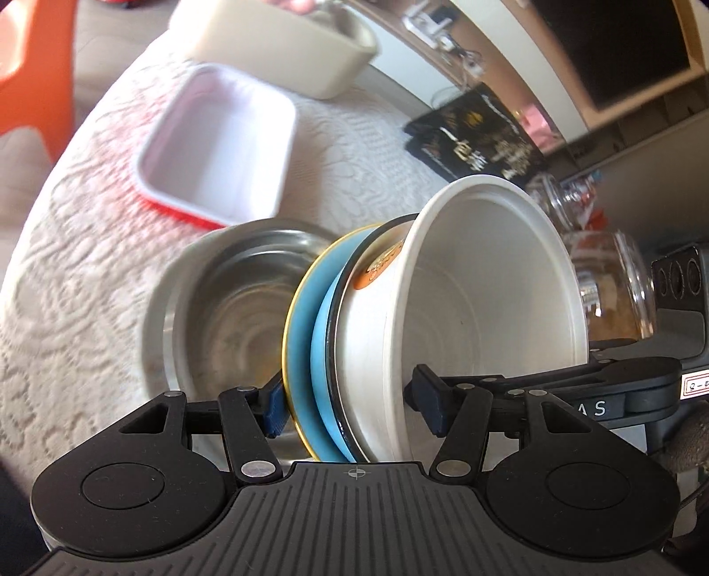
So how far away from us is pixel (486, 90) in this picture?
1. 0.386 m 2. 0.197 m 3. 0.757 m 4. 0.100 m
1
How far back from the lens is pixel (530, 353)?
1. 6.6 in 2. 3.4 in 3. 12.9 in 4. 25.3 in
1
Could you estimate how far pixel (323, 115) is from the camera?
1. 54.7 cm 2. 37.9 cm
2
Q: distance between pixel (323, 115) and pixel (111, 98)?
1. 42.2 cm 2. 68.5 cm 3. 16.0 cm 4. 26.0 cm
4
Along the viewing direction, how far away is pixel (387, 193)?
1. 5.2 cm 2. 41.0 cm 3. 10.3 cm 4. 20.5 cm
2
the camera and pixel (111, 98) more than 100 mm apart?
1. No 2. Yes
2
